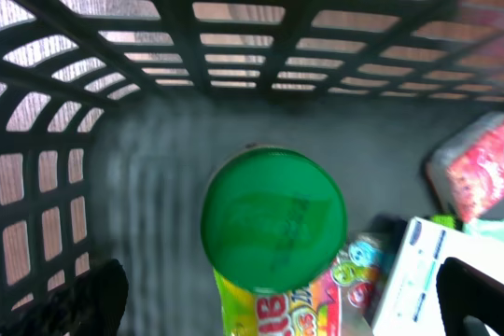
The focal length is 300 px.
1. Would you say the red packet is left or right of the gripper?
Right
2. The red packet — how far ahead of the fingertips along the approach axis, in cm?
12.5 cm
